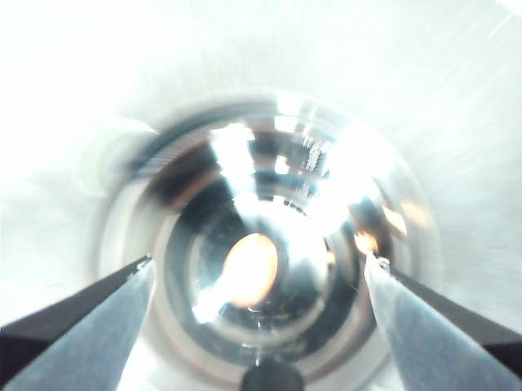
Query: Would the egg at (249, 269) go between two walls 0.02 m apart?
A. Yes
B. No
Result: B
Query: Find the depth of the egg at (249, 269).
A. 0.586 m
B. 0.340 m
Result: B
